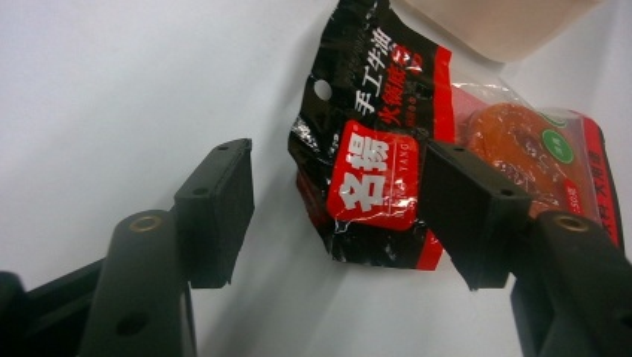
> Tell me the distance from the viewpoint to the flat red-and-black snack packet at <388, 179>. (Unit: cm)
12.0 centimeters.
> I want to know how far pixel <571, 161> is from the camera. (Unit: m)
0.136 meters.
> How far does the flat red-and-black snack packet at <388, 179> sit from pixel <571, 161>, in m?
0.084 meters.
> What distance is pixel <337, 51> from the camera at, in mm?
131 millimeters.
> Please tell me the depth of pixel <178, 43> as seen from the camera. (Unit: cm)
13.5 centimeters.
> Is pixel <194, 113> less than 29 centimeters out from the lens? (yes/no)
Yes.
